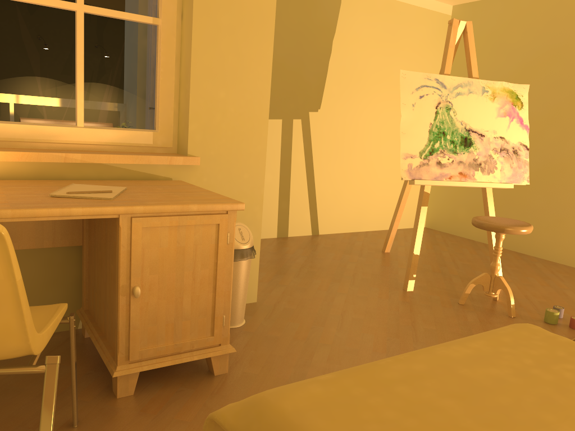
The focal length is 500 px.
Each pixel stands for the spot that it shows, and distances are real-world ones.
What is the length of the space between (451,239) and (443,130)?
2.06 meters

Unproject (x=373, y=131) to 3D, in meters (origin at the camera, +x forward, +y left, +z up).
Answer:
(5.00, -0.87, 0.84)

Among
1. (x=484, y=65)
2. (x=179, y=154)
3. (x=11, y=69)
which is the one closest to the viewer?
(x=11, y=69)

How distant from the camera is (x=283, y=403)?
1.10 m

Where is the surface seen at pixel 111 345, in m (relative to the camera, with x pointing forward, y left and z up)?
(1.95, 0.69, -0.51)

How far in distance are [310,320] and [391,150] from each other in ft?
9.67

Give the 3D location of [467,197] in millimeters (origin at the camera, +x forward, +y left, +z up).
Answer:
(5203, -1880, 185)

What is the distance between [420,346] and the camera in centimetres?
247

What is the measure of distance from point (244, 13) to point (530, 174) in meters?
3.30

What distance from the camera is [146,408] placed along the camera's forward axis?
5.83 feet

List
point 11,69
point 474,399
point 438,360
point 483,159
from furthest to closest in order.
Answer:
point 483,159
point 11,69
point 438,360
point 474,399

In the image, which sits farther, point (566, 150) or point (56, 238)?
point (566, 150)

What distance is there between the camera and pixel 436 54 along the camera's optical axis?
5.27 meters

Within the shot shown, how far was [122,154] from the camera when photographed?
2305 mm

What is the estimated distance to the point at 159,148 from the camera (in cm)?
258

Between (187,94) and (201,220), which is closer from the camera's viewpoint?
(201,220)

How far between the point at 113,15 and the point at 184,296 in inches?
54.4

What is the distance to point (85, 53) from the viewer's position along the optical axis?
7.58 ft

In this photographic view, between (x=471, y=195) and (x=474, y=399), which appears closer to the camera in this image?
(x=474, y=399)

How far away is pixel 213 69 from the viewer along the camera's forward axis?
2500 mm

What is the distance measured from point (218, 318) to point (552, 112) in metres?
3.83

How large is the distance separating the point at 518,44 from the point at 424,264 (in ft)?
7.71

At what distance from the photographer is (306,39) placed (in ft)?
14.4
